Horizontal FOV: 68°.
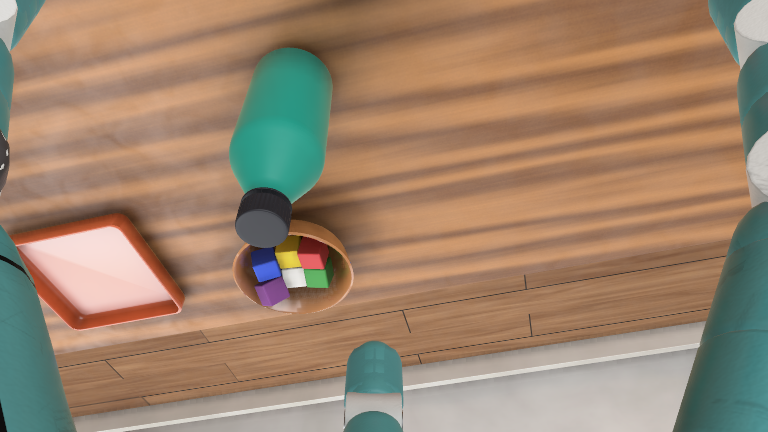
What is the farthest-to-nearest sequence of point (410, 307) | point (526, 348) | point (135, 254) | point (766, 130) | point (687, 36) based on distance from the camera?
point (526, 348), point (410, 307), point (135, 254), point (687, 36), point (766, 130)

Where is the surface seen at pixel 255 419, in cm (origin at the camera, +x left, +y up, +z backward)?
(55.5, -88.0, -245.1)

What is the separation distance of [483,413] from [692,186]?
1850 mm

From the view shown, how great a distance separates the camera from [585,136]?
0.515 m

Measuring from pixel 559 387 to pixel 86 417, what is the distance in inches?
79.67

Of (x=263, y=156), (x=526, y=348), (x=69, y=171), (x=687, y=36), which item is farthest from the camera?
(x=526, y=348)

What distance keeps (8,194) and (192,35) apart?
0.266 meters

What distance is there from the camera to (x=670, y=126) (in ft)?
1.671

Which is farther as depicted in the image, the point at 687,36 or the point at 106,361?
the point at 106,361

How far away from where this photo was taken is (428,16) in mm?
439

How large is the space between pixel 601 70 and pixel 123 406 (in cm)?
256.1

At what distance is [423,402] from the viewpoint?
7.603 feet

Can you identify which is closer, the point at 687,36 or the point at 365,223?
the point at 687,36

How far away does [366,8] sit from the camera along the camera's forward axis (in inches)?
17.11

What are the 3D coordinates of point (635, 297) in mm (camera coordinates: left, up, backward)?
(-898, -291, -2024)

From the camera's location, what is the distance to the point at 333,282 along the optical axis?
1.982ft

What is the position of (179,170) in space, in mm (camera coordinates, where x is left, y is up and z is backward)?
(193, 43, -534)

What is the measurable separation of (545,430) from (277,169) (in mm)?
2053

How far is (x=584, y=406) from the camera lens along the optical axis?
2144mm

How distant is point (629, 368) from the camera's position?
221.1 cm

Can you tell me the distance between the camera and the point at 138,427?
2402mm

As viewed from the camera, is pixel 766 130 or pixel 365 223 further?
pixel 365 223

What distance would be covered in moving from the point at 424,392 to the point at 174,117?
6.747 ft
